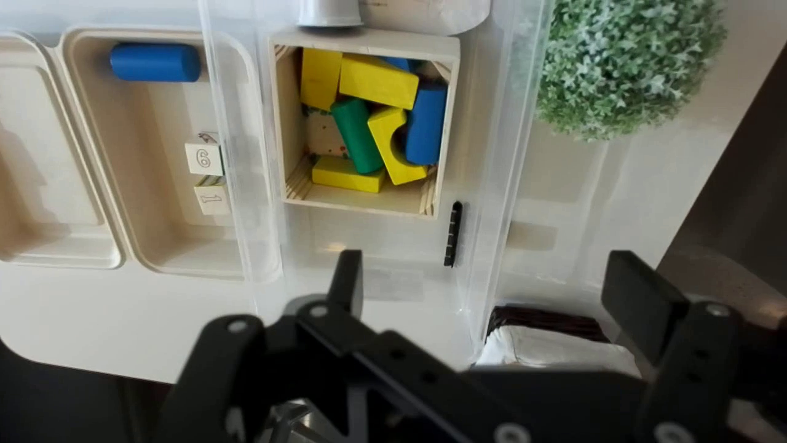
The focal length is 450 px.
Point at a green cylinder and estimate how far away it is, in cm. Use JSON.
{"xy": [358, 135], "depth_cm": 36.8}
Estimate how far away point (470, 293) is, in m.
0.436
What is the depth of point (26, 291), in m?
0.549
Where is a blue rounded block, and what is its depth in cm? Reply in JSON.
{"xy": [425, 123], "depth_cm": 35.7}
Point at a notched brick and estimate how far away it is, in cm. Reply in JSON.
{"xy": [385, 147], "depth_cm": 36.9}
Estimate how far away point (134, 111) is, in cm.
41.1
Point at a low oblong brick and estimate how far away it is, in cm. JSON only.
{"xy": [346, 174], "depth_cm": 39.0}
